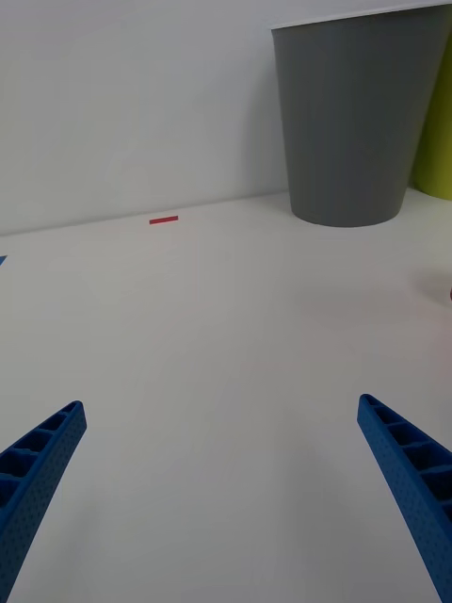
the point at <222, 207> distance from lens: 60.3 cm
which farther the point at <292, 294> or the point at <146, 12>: The point at <146, 12>
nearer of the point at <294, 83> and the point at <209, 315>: The point at <209, 315>
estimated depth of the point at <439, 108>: 48.9 cm
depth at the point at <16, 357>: 33.9 cm
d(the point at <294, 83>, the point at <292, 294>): 25.0 cm
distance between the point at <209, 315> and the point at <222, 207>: 29.2 cm
